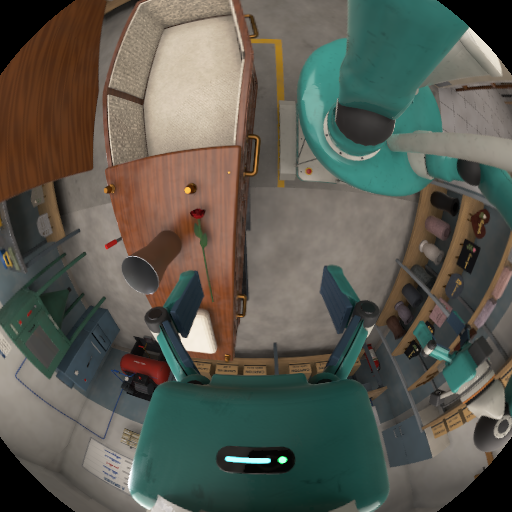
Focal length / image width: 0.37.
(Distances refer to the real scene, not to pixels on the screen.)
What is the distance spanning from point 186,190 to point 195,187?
0.118 ft

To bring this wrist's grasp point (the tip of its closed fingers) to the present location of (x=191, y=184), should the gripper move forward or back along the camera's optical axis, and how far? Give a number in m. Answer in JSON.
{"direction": "forward", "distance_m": 0.367}

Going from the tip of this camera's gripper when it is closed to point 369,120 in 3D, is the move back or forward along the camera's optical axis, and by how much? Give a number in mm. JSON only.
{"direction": "forward", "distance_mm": 57}

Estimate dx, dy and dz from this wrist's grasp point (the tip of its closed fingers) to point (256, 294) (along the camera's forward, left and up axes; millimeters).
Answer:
(1620, -1, -343)

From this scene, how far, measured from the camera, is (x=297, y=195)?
1317mm

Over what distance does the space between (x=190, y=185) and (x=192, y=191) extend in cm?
1.9

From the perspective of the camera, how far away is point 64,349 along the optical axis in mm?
1043

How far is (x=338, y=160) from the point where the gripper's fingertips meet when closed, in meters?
0.430

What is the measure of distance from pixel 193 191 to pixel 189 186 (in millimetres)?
21

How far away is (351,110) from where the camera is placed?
0.646ft

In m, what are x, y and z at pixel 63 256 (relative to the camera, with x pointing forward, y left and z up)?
(1.543, 2.507, -0.007)

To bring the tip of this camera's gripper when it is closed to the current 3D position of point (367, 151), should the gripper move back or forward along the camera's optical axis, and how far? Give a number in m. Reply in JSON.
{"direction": "forward", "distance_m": 0.174}

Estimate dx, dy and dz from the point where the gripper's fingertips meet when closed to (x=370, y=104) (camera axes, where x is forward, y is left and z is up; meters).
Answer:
(0.012, -0.135, 0.204)

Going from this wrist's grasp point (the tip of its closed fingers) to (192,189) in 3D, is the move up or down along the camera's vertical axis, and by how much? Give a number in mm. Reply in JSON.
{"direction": "up", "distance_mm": 206}

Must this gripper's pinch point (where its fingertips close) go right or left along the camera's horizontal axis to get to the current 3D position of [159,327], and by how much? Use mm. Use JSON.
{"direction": "left", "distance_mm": 56}

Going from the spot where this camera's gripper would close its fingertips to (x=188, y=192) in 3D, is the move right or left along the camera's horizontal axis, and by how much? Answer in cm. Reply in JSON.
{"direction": "left", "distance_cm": 19.1}

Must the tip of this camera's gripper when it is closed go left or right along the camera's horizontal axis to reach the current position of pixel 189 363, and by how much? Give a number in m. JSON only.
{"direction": "left", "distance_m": 0.033}

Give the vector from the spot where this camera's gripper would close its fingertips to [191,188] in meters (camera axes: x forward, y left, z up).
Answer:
(0.346, 0.183, 0.208)

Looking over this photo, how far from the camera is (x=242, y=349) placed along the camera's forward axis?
220.3cm

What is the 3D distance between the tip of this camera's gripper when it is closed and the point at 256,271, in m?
1.502
